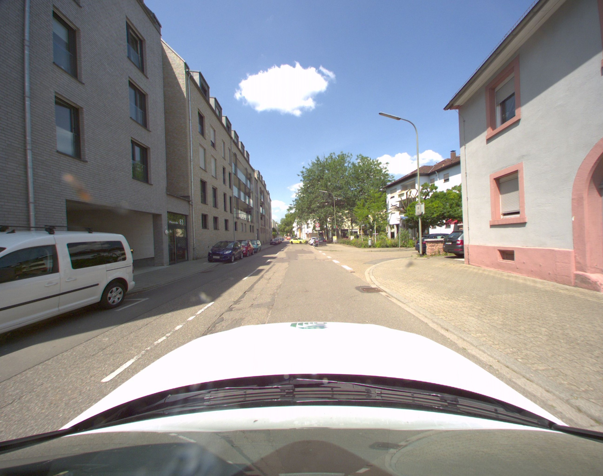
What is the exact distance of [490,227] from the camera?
8.02 metres

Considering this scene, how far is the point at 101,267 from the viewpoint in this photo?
5.11m

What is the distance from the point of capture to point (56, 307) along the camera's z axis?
4248 millimetres

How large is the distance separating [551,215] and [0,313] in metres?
11.4

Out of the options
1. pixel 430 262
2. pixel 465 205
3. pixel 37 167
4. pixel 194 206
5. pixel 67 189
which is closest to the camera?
pixel 37 167

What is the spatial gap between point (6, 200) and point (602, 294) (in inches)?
565

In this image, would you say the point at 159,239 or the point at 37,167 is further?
the point at 159,239

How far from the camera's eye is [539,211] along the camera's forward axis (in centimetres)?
611

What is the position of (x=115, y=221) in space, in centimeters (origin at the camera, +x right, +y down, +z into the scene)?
(-1100, -87, 1304)

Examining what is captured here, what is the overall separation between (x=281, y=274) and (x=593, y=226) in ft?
28.5

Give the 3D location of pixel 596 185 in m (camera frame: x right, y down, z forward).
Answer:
(6.40, -1.12, 4.97)

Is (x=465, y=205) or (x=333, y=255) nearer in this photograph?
(x=465, y=205)

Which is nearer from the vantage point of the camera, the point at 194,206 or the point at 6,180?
the point at 6,180

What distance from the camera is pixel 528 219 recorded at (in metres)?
6.46

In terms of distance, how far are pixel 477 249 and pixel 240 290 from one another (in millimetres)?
8890

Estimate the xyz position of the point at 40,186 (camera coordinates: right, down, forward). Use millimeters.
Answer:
(-8116, -1502, 6912)

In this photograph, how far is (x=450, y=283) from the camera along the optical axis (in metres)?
6.41

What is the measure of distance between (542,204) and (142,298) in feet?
36.6

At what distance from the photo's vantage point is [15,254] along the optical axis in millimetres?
4391

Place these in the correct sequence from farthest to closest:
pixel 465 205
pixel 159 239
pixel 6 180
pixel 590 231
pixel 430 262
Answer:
pixel 159 239 > pixel 430 262 > pixel 465 205 > pixel 6 180 > pixel 590 231

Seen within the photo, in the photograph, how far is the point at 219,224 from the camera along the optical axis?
894 inches

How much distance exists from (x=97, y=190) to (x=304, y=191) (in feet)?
116

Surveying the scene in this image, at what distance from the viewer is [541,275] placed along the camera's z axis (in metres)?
6.04
